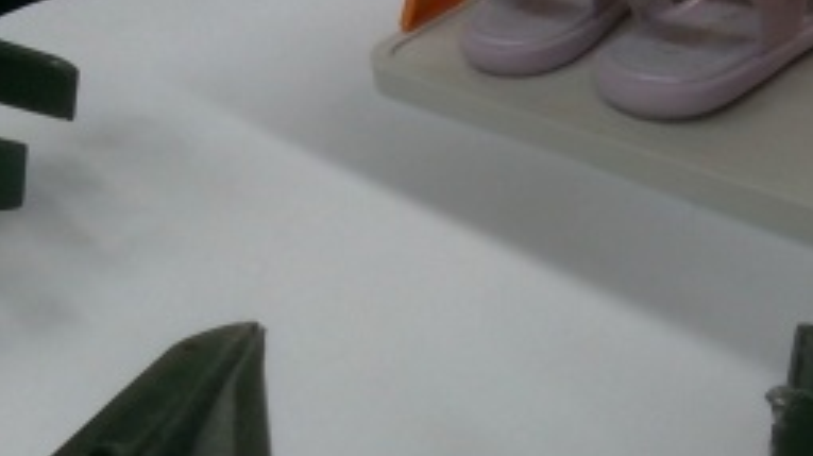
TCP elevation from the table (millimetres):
61
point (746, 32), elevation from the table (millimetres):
27
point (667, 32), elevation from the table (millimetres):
26
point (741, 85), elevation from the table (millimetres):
16
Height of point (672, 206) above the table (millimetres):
0
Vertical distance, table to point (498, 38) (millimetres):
23
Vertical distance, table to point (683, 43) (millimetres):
25
